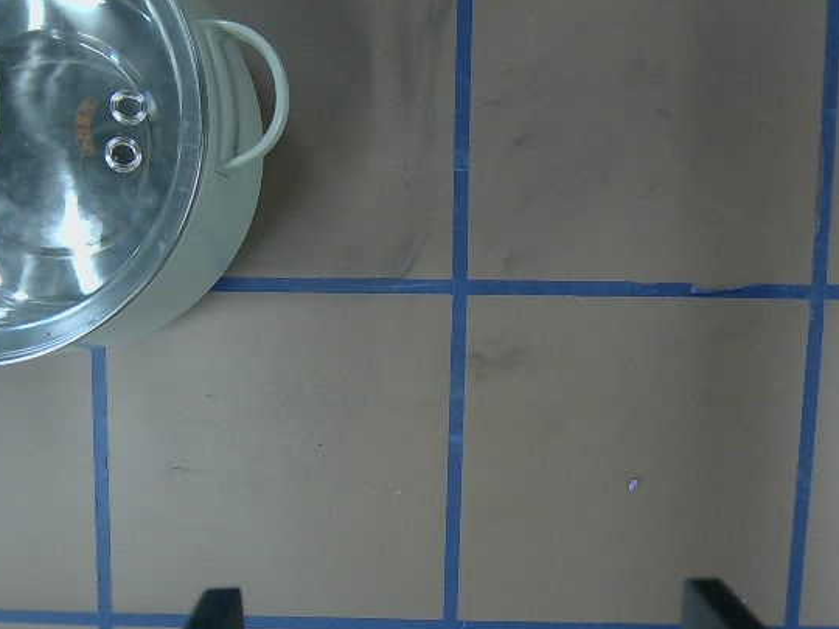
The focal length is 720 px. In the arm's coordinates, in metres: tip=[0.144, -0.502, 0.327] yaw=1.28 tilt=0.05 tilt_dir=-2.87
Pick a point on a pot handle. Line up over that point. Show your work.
Pot handle: pixel (240, 33)
Spot straight below the gripper: (437, 394)
Offset right in the image: about -0.094 m
Offset up in the image: about 0.196 m
Image right, in the arm's axes = (cos(yaw), sin(yaw)) = (cos(1.28), sin(1.28)) = (0.287, 0.958)
Image up, in the arm's axes = (-sin(yaw), cos(yaw)) = (-0.958, 0.287)
Move = offset right * image right + offset up * image up = -0.094 * (0.287, 0.958) + 0.196 * (-0.958, 0.287) = (-0.215, -0.034) m
Goal = tip + move = (0.144, -0.502) + (-0.215, -0.034) = (-0.071, -0.536) m
Length of the move = sqrt((-0.215)^2 + (-0.034)^2) = 0.218 m
Lined up to begin with (within 0.02 m)? 0.218 >= 0.02, so no
